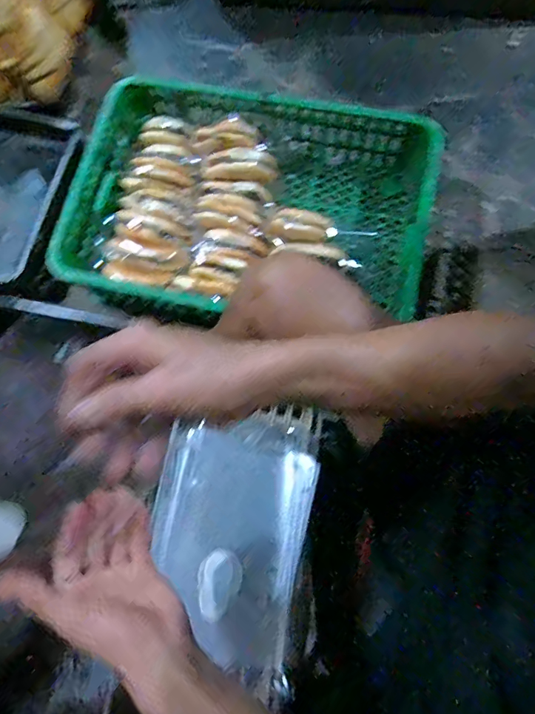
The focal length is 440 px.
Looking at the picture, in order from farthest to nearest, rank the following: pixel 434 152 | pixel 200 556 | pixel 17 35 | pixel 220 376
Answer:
pixel 17 35, pixel 434 152, pixel 200 556, pixel 220 376

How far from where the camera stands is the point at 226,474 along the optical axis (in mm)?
504

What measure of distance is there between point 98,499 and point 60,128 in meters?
0.900

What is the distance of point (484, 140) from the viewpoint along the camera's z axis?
76.5cm

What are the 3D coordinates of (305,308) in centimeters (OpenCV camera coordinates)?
(3.4, -4.5, 40.1)

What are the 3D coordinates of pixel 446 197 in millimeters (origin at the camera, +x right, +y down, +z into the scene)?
(358, -319, 873)

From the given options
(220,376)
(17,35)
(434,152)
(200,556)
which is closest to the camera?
(220,376)

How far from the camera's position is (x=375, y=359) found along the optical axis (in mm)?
310

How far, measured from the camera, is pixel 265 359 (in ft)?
0.995

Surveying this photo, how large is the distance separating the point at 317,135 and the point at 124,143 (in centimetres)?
37.4

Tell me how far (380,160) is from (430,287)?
260 millimetres

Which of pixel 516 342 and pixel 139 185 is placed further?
pixel 139 185

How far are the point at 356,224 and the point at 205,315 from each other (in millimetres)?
392

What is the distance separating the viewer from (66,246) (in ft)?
2.473

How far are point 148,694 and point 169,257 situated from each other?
0.675 metres

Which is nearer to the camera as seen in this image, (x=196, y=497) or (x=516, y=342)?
(x=516, y=342)

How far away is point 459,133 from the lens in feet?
2.583

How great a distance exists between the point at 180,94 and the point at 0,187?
0.449 m

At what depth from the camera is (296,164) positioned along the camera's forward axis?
34.09 inches

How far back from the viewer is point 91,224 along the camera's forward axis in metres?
0.817

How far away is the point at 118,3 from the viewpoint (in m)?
1.027

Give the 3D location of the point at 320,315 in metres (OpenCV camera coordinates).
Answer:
(0.048, -0.038, 0.400)

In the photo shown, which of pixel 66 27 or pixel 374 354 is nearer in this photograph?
pixel 374 354
